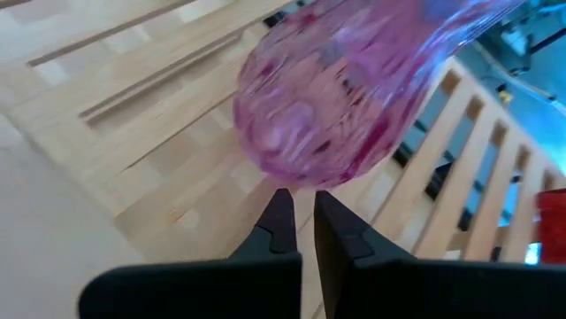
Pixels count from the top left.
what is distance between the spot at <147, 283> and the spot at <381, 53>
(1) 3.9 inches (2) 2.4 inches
(1) 3.9 inches

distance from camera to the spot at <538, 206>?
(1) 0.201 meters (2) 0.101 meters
(1) 0.201 meters

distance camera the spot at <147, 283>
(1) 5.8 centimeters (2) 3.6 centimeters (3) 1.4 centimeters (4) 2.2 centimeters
(2) 3.6 centimeters

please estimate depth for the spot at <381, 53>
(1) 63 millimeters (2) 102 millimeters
(2) 102 millimeters

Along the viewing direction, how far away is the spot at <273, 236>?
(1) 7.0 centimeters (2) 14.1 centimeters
(1) 7.0 centimeters

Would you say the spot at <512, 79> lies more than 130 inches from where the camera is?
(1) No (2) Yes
(1) No

